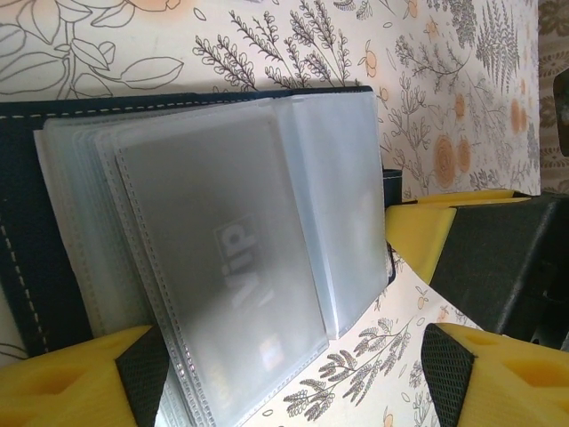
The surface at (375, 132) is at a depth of 16 cm.
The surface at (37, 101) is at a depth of 8 cm.
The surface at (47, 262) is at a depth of 8 cm.
